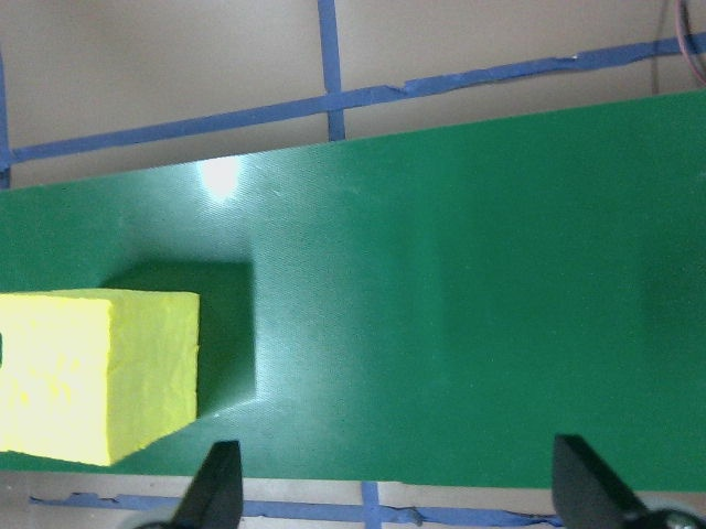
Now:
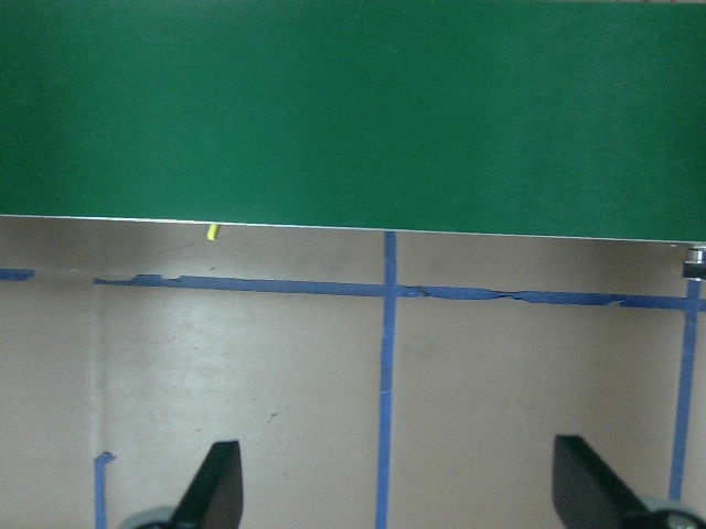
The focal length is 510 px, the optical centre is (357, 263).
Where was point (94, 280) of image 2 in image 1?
[30, 499]
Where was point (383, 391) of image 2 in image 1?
out of view
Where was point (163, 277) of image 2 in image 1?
[100, 496]
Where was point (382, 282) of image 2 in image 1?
[359, 502]
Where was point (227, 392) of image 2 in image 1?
out of view
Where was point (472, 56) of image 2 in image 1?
[408, 218]
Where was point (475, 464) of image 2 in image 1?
out of view
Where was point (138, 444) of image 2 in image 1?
out of view
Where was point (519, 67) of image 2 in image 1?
[482, 226]
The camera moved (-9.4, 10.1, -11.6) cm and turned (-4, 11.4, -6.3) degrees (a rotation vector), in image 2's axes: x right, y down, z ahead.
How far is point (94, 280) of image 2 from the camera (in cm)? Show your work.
In image 1: (30, 499)
Lens distortion: small
With the camera's turn undone = (30, 499) rotated by (4, -11.4, 6.3) degrees = (-150, 445)
Shift in x = -150 − 94 = -244 px
Pixels from centre = -150 − 357 = -507 px
Depth = (focal length × move right − pixels from centre × move ahead) ÷ shift = (510 × (-9.4) − (-507) × (-11.6)) ÷ (-244) = (-4794 − 5881.2) ÷ (-244) = -10675.2 ÷ (-244) = 43.8 cm
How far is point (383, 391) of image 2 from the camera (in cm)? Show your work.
In image 1: out of view, so can't triangulate
Depth ≈ 42.7 cm
